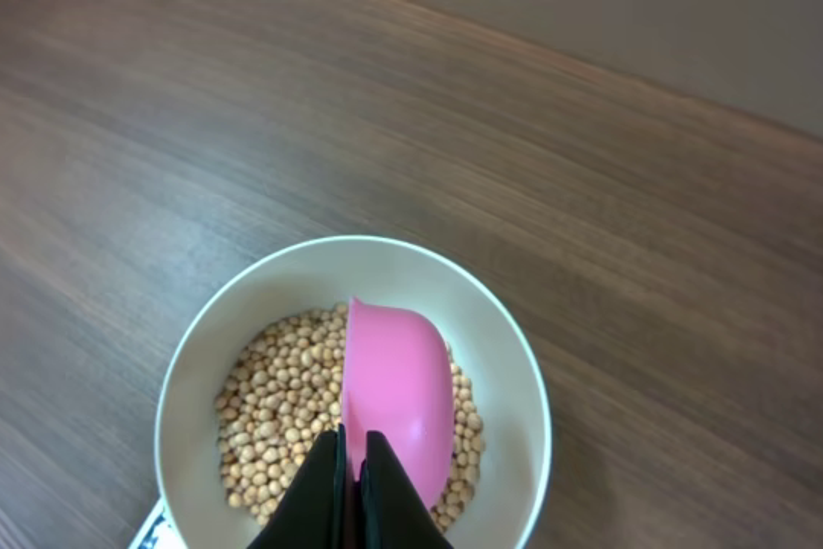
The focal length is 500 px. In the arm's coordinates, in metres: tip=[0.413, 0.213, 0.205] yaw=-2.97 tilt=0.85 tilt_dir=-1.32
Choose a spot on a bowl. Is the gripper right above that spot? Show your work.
Bowl: pixel (386, 272)
Going straight down, the gripper lands at: (384, 480)
Error right in the picture ≈ 0.005 m
Error up in the picture ≈ 0.098 m
Picture right, in the arm's axes = (cos(yaw), sin(yaw)) = (cos(-2.97), sin(-2.97)) = (-0.985, -0.171)
Picture up, in the arm's axes = (-sin(yaw), cos(yaw)) = (0.171, -0.985)
Move = error right × picture right + error up × picture up = 0.005 × (-0.985, -0.171) + 0.098 × (0.171, -0.985) = (0.012, -0.097) m
Goal = tip + move = (0.413, 0.213) + (0.012, -0.097) = (0.425, 0.116) m
Distance to move = √(0.012² + (-0.097)²) = 0.098 m
Lined up (within 0.02 m)? 0.098 ≥ 0.02, so no
